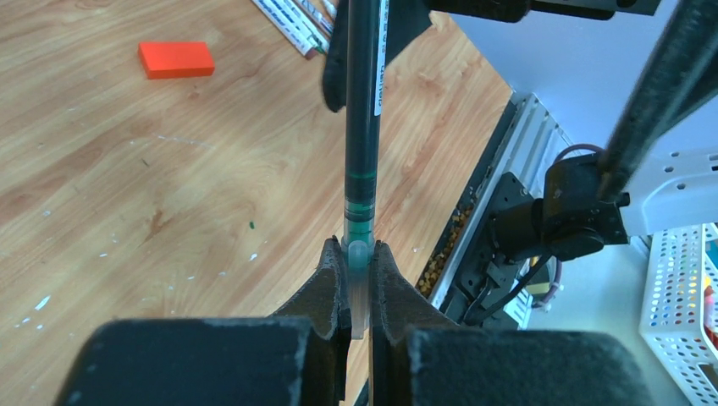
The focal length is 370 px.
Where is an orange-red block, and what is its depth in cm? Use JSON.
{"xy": [173, 59], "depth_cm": 28.3}
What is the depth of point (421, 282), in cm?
38.5
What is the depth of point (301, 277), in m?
0.299
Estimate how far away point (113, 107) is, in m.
0.261
